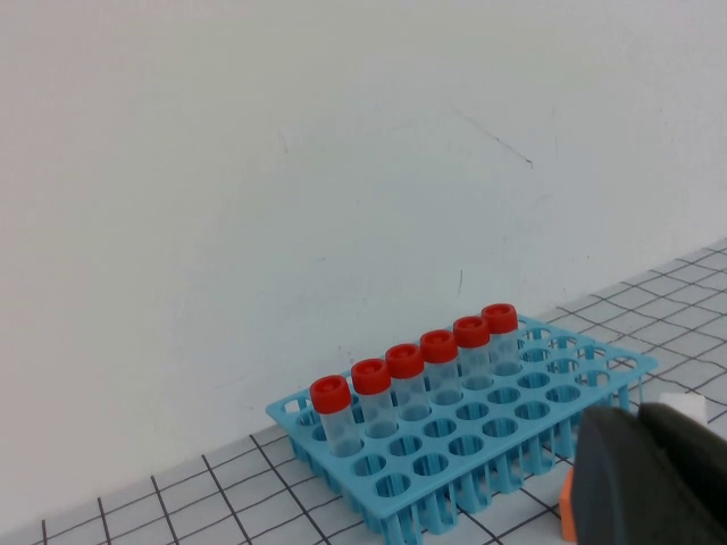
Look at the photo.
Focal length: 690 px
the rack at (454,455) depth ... 0.494 metres
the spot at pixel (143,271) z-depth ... 0.608 metres
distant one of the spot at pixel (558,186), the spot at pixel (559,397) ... the spot at pixel (558,186)
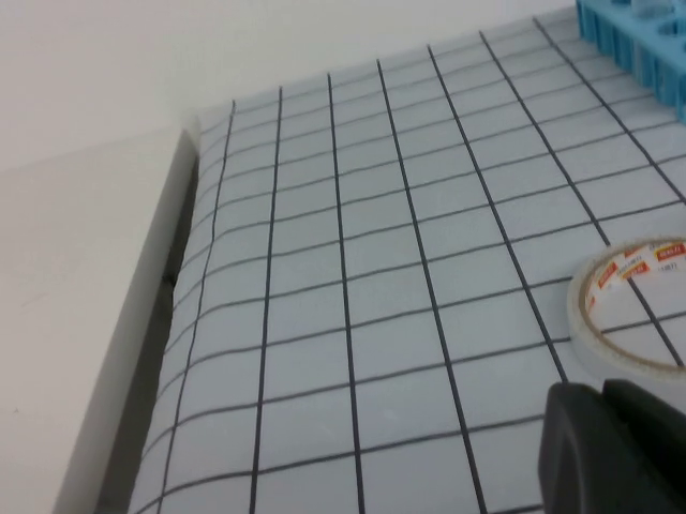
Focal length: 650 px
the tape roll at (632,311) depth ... 0.311 metres
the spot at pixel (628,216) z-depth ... 0.364 metres
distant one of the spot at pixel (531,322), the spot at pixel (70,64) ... the spot at pixel (70,64)
